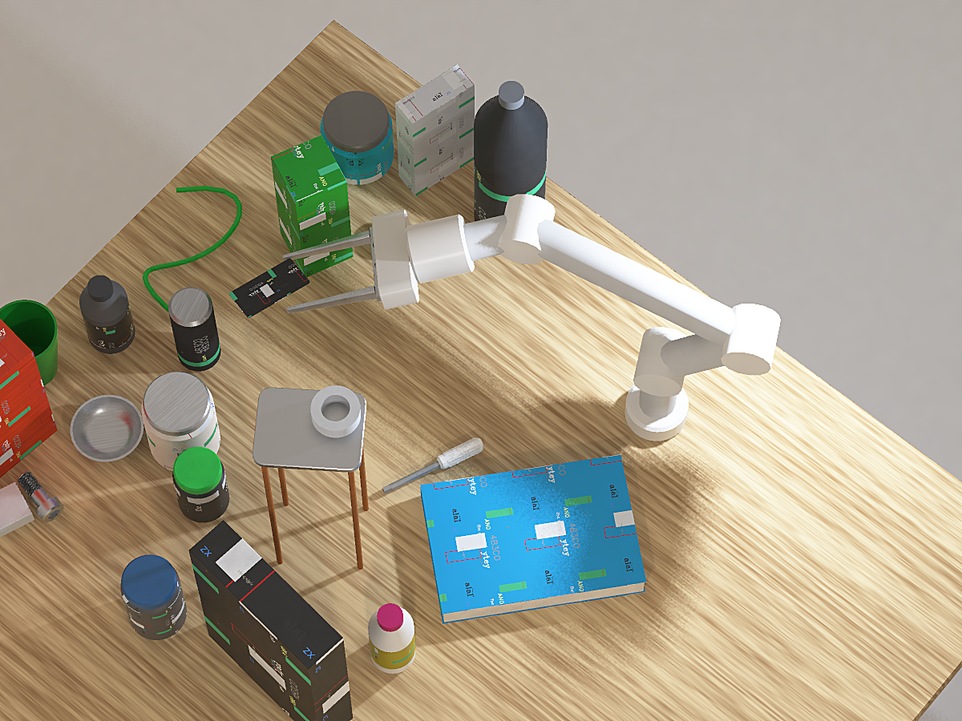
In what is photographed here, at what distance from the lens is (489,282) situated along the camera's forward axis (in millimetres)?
3773

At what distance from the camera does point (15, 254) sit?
4.717 m

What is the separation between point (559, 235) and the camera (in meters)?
3.530

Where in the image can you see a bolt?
(41, 497)

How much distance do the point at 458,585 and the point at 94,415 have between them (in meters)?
0.501

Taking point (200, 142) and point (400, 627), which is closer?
point (400, 627)

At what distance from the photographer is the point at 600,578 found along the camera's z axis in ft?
11.708

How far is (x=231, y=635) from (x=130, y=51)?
5.396ft

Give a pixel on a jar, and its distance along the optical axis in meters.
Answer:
(153,597), 3.473 meters

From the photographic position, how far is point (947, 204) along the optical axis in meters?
4.754

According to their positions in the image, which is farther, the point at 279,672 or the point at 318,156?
the point at 318,156

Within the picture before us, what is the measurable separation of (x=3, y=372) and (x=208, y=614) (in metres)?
0.362

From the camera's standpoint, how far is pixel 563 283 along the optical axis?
3.772m

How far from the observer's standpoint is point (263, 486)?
3.655 meters

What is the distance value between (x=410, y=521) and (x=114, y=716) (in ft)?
1.379

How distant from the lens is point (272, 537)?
11.900 feet

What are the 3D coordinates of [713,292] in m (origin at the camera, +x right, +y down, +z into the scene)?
(0.359, -0.106, 4.689)

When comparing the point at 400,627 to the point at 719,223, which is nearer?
the point at 400,627

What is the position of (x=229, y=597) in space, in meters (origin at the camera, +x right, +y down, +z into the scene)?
(-0.276, 0.260, 3.330)
